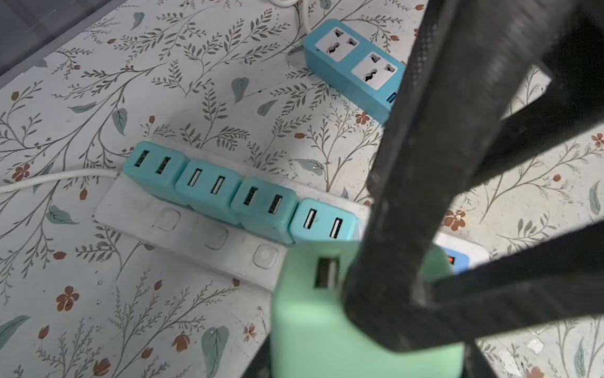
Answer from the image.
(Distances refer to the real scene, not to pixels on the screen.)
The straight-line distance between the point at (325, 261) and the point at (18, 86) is 47 cm.
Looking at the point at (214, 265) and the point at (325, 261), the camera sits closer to the point at (325, 261).
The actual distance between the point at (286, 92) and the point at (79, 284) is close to 23 cm.
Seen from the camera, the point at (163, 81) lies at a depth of 40 cm.
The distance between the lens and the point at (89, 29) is 45 cm.
